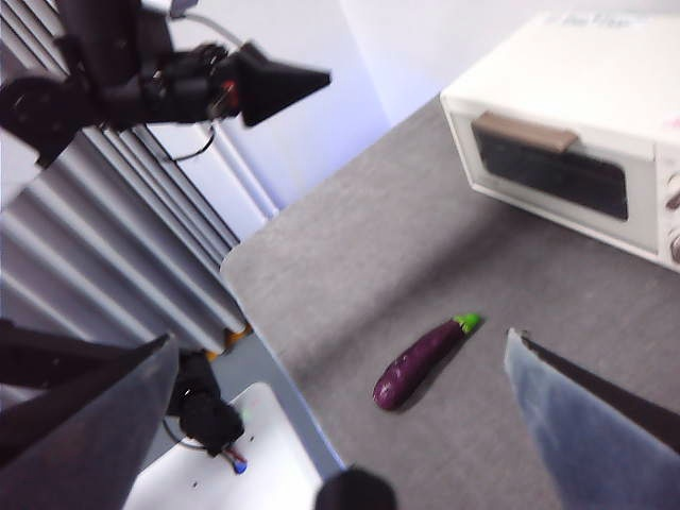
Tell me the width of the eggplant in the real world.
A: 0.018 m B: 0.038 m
B
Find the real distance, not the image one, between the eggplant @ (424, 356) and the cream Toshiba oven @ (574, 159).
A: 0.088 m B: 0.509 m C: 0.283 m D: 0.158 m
C
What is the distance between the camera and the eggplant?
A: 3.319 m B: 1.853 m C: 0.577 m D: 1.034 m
C
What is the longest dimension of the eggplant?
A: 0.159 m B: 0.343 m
A
